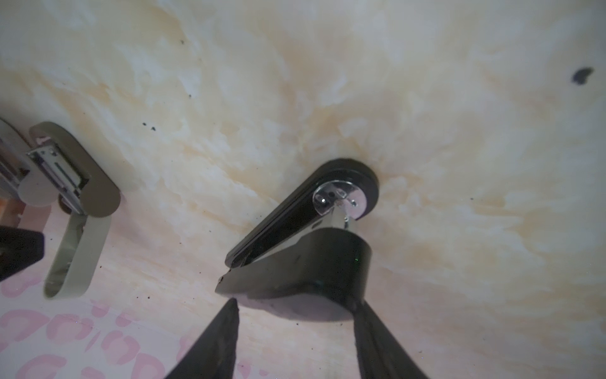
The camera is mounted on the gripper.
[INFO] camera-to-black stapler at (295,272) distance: 81mm
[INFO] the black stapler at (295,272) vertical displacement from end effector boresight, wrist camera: up: 25mm
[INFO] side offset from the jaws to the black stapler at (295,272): right: 1mm
